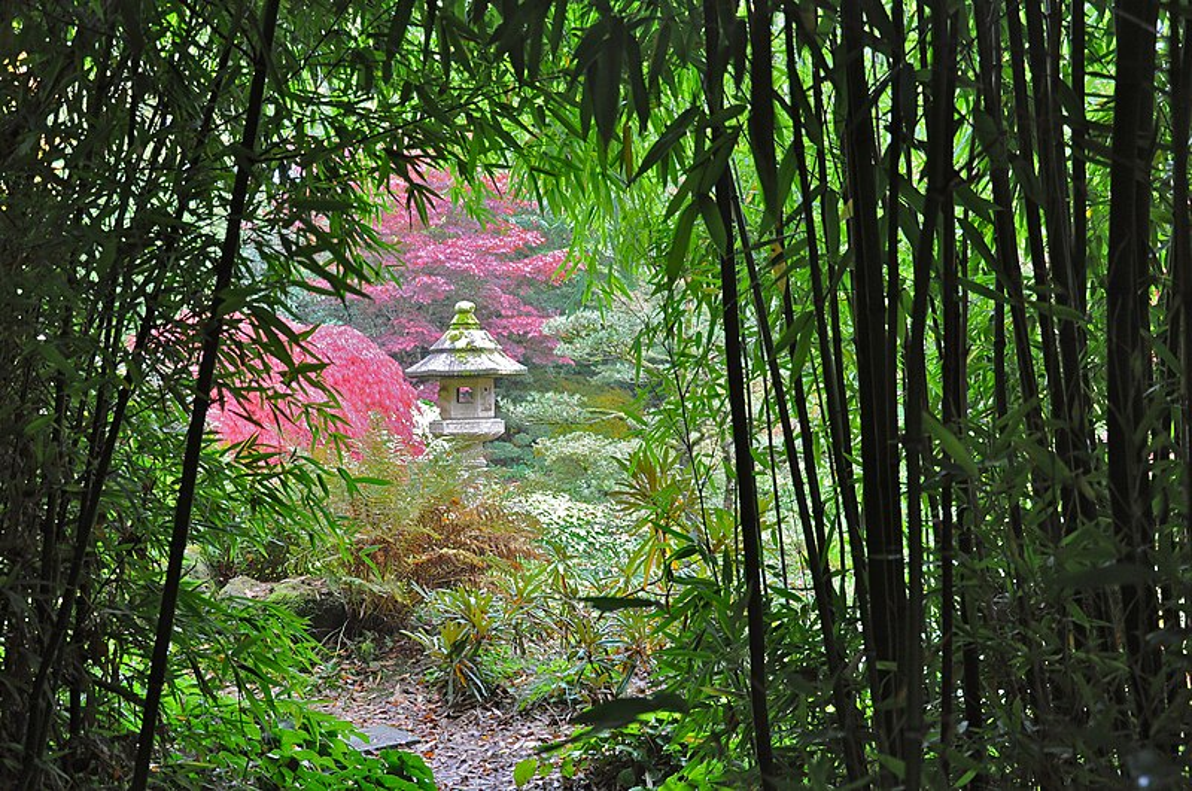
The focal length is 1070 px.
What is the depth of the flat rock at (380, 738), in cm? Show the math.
Opposite edges: (351, 747), (417, 737)
True size ≈ 23.5 cm
Apparent size = sqrt((417 - 351)^2 + (747 - 737)^2) = 67 px
Distance from the camera = focal length * true size / apparent size = 1070 * 23.5 / 67 = 375.3 cm
